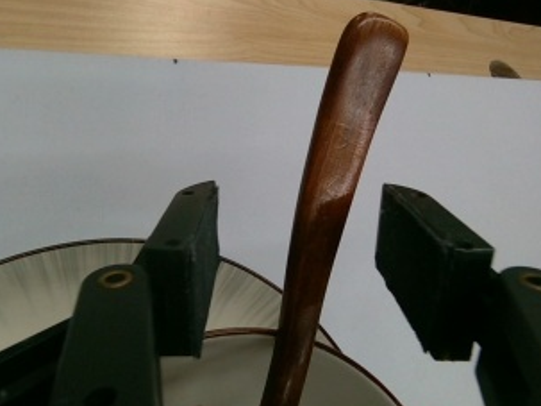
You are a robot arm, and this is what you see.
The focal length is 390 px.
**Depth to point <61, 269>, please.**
Somewhere near 12.4 cm.

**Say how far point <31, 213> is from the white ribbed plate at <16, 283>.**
It's about 4.5 cm.

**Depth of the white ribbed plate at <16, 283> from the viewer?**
Looks like 11.9 cm.

